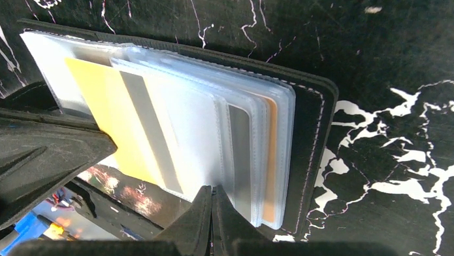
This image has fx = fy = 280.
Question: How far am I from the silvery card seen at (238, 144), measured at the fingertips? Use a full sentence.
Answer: The gap from the gripper tips to the silvery card seen at (238, 144) is around 4.5 cm.

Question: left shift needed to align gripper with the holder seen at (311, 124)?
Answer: no

